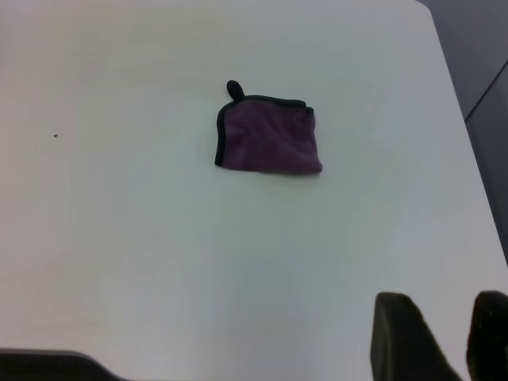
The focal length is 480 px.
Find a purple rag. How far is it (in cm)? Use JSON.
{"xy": [268, 136], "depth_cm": 58.0}
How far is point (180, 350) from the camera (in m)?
0.46
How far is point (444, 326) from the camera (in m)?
0.50
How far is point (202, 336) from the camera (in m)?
0.47
